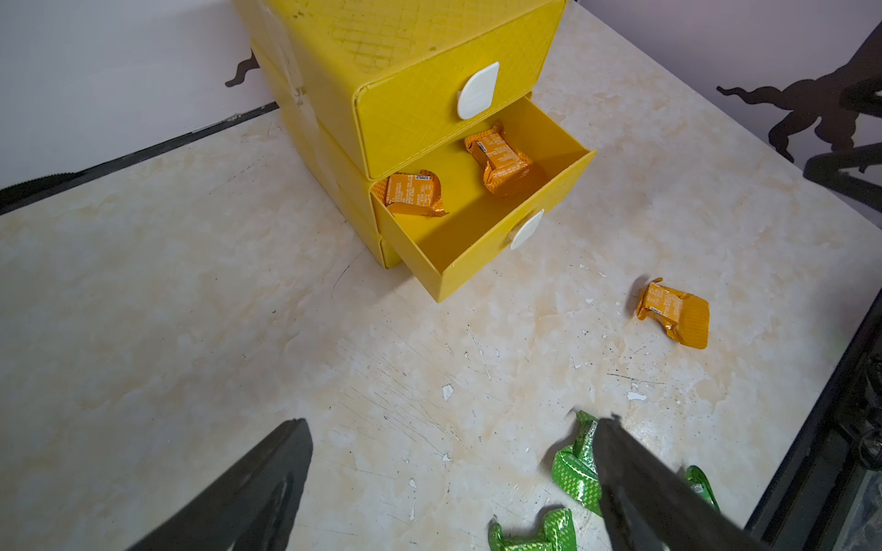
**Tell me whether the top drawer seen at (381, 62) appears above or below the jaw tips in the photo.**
The top drawer seen at (381, 62) appears above the jaw tips in the photo.

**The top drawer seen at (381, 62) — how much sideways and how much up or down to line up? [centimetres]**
Jog 3.6 cm to the left and 10.5 cm up.

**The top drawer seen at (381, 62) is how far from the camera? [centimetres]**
Roughly 17.8 cm from the viewpoint.

